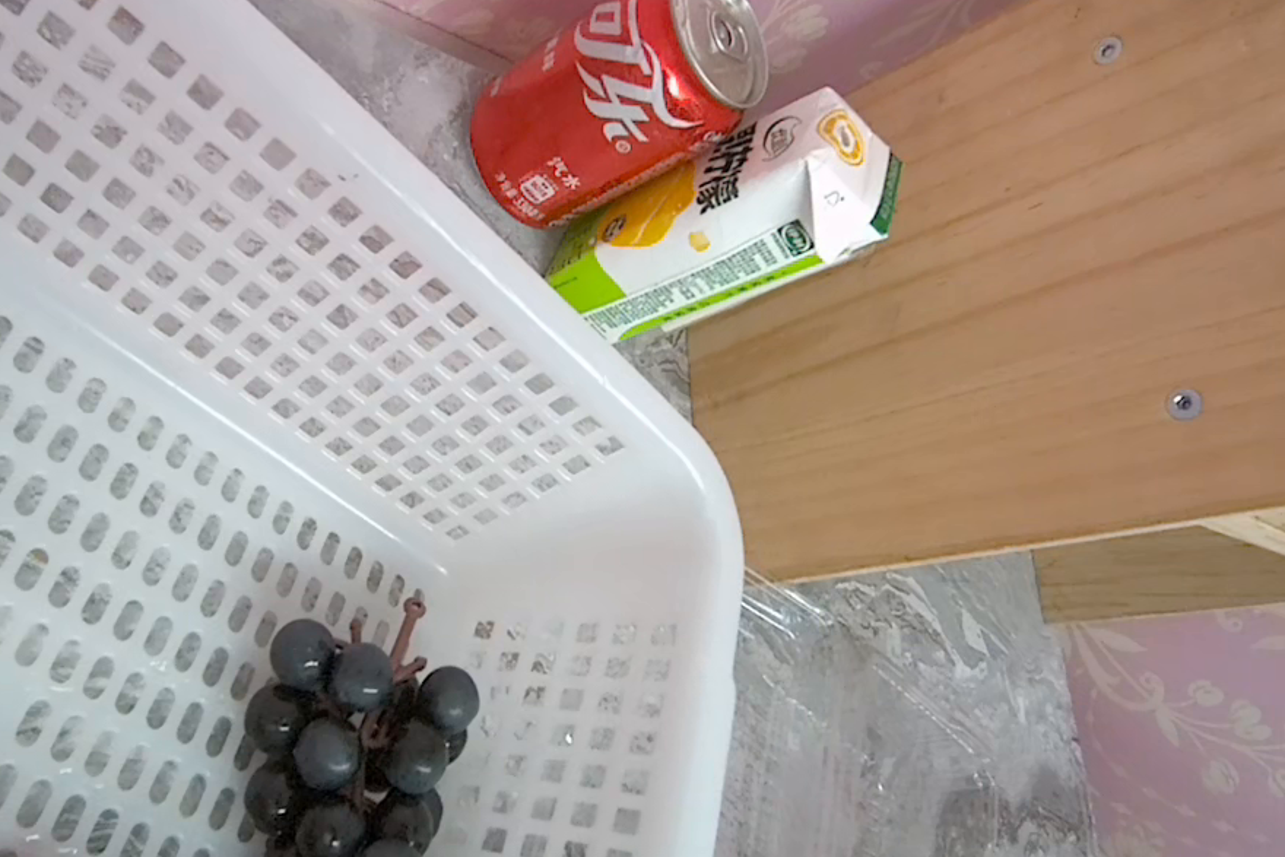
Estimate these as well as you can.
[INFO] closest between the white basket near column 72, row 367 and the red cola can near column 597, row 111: white basket
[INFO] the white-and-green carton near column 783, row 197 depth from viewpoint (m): 0.36
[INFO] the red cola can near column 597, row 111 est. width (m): 0.06
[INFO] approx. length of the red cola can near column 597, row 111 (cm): 12
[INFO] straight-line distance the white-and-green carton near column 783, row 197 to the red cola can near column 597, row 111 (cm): 7
